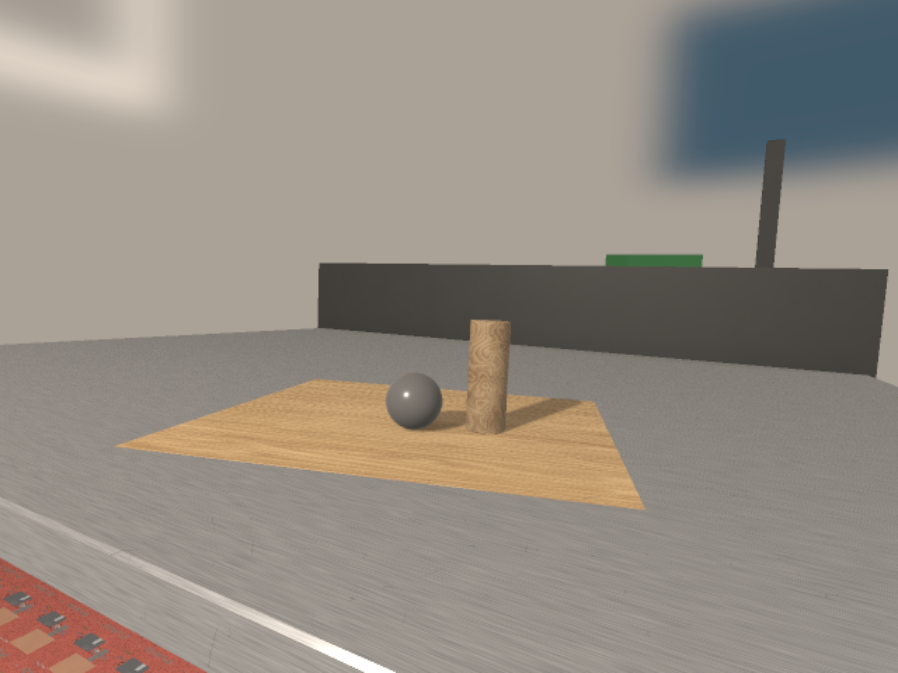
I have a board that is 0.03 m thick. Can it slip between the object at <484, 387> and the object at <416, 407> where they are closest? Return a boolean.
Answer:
false
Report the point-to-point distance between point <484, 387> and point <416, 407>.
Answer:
0.05 m
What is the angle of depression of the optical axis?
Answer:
5 degrees
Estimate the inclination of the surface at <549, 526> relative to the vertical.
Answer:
90 degrees
